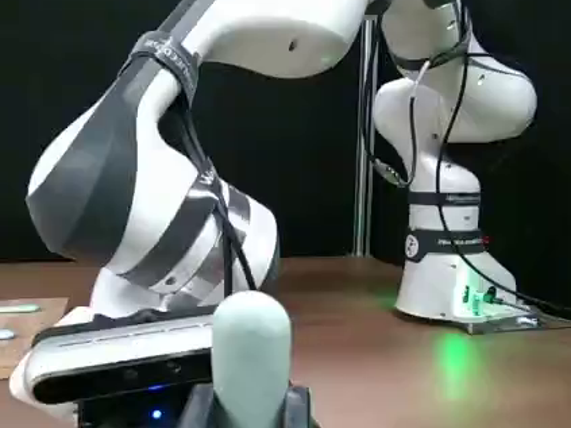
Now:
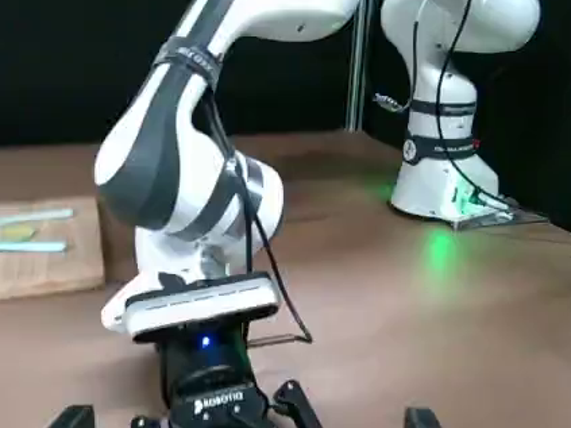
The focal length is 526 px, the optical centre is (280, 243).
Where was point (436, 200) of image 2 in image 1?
[445, 300]
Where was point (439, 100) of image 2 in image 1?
[439, 189]
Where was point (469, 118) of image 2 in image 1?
[474, 209]
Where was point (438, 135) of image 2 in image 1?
[441, 227]
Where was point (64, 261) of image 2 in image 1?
[4, 347]
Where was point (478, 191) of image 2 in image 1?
[494, 287]
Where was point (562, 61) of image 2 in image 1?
[569, 151]
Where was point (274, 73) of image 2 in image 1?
[278, 196]
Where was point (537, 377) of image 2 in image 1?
out of view
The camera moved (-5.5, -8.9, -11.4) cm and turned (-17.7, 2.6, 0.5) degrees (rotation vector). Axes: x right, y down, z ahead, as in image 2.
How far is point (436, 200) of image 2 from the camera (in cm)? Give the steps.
Same point in image 1: (445, 300)
Lens distortion: small
Without the rotation = (445, 300) rotated by (17.7, -2.6, -0.5) degrees = (421, 135)
Parallax in y = 135 - 200 = -65 px
Pixels from centre = 135 - 243 = -108 px
Depth = (focal length * move down - pixels from centre * move ahead) / parallax = (526 * (-8.9) - (-108) * (-11.4)) / (-65) = (-4681.4 - 1231.2) / (-65) = -5912.6 / (-65) = 91.0 cm
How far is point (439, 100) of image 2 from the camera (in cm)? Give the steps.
Same point in image 1: (439, 189)
Lens distortion: small
Without the rotation = (439, 189) rotated by (17.7, -2.6, -0.5) degrees = (424, 14)
Parallax in y = 14 - 100 = -86 px
Pixels from centre = 14 - 243 = -229 px
Depth = (focal length * move down - pixels from centre * move ahead) / parallax = (526 * (-8.9) - (-229) * (-11.4)) / (-86) = (-4681.4 - 2610.6) / (-86) = -7292 / (-86) = 84.8 cm
